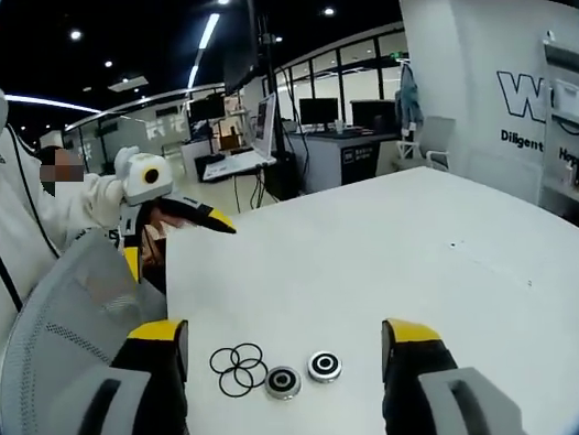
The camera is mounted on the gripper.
Of the pair the spot at (305,395) and the spot at (302,71), the one farther out is the spot at (302,71).
Of the spot at (222,107) and the spot at (469,134), the lower depth value goes to the spot at (469,134).
Relative to the camera, the spot at (260,119) sits at a depth of 0.94 m.
Of the spot at (451,144) and the spot at (123,151), the camera is closer to the spot at (123,151).
